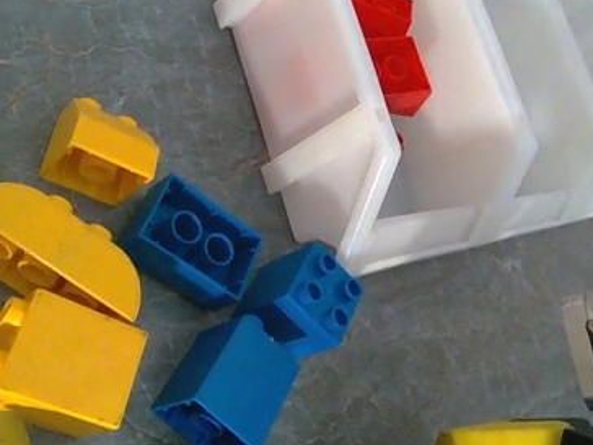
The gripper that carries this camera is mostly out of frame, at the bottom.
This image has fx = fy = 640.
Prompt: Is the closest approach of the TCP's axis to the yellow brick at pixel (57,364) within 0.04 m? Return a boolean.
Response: false

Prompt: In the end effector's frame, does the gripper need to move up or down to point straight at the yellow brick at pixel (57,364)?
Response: down

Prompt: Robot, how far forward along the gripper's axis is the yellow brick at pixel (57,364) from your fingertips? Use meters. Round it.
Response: 0.08 m

